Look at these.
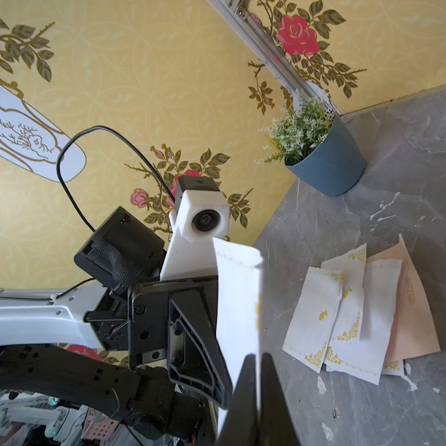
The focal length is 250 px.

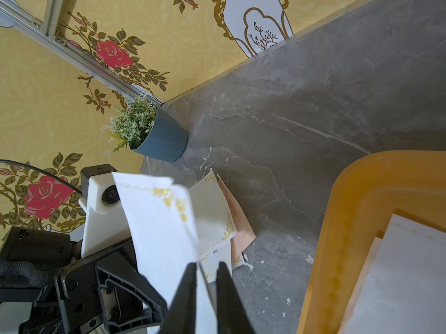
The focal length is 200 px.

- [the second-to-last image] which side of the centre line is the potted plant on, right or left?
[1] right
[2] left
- [1]
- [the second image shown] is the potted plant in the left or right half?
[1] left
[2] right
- [1]
